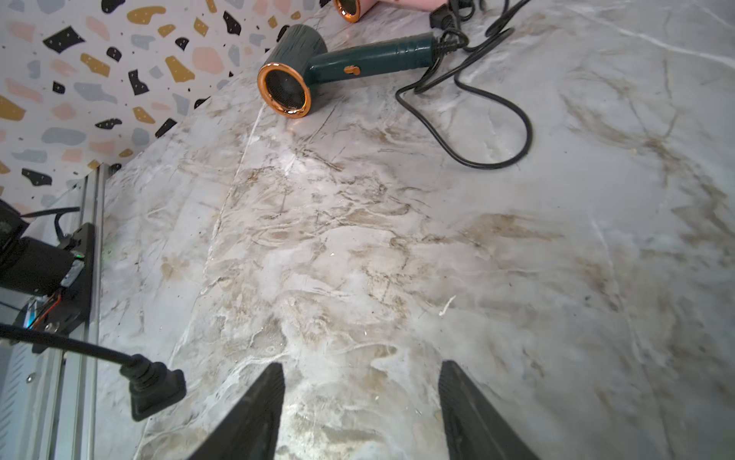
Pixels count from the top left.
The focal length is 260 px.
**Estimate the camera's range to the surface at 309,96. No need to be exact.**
35 cm.

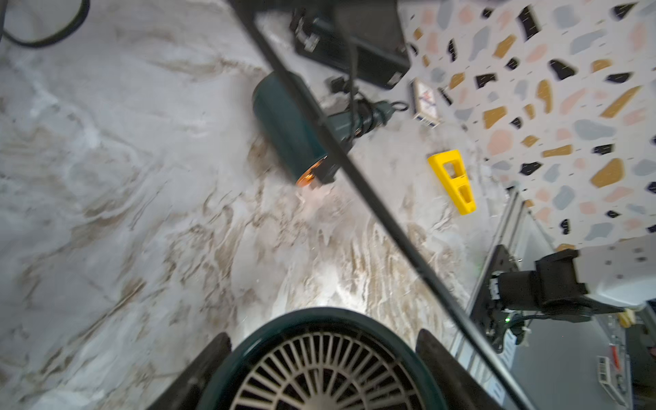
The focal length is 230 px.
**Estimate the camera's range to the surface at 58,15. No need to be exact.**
23 cm.

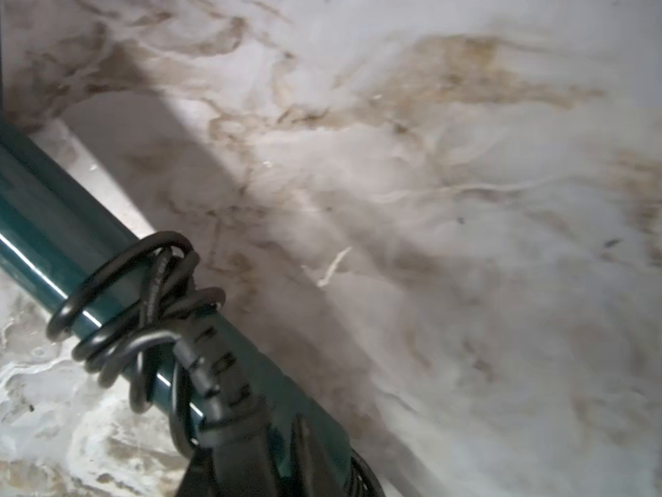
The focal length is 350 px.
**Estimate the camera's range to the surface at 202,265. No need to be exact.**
14 cm.

